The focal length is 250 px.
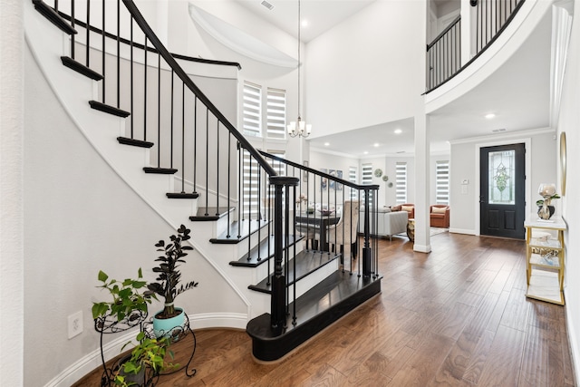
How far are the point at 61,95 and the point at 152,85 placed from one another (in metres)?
1.62

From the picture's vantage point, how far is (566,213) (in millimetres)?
2623

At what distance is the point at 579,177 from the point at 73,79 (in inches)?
123

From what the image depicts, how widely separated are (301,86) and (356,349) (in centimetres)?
681

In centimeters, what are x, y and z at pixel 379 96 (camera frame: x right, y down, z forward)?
(193, -210, 544)

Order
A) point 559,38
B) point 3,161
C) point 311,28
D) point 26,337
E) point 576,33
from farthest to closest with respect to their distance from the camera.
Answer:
point 311,28
point 559,38
point 576,33
point 26,337
point 3,161

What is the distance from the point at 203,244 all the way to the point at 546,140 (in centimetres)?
726

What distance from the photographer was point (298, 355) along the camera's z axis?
1756 mm

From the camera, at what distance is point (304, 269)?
240 cm

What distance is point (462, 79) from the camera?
12.1ft

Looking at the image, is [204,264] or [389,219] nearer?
[204,264]

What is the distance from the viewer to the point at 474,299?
8.75 feet

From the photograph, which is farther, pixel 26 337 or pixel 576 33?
pixel 576 33

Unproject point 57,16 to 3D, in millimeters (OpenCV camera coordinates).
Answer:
(-1209, -919, 1310)

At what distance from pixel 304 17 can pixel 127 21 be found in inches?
167

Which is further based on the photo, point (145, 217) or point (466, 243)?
point (466, 243)

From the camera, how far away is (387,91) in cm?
529

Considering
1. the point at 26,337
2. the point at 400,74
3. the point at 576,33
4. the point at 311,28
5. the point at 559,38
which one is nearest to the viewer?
the point at 26,337

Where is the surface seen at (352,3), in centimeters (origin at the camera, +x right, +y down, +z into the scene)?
(144, -442, 584)

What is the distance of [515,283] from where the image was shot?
313 centimetres

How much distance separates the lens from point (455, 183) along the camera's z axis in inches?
269

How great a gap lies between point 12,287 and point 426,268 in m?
4.23

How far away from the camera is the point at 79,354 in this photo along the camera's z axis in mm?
1508
